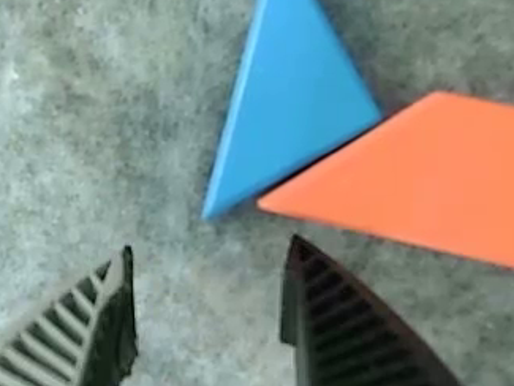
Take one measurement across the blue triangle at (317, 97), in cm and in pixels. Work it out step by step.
True size ≈ 2.4 cm
Edge pixels: (236, 76), (379, 114)
Apparent size = √((379 - 236)² + (114 - 76)²) = 148 px
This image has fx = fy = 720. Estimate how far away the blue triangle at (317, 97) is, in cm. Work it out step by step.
Depth = focal length · true size / apparent size = 720 · 2.4 / 148 = 11.7 cm
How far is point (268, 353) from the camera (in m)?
0.13
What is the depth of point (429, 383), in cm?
9.0
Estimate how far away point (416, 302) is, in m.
0.13
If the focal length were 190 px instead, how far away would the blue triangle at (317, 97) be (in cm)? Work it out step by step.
Depth = focal length · true size / apparent size = 190 · 2.4 / 148 = 3.1 cm
